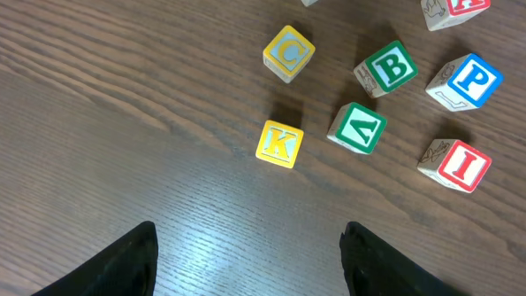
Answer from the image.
hand lateral shift for the green-faced cube located at x=387, y=70:
Right: 10.5 centimeters.
gap fingertips the yellow cube located at x=281, y=137:
13.0 centimeters.
end effector to the green-faced cube located at x=387, y=70 axial:
14.3 centimeters.
the red-faced cube located at x=453, y=163 left-right relation to gripper:
Right.
TCP advance needed to reach the red-faced cube located at x=453, y=163:
10.9 centimeters.
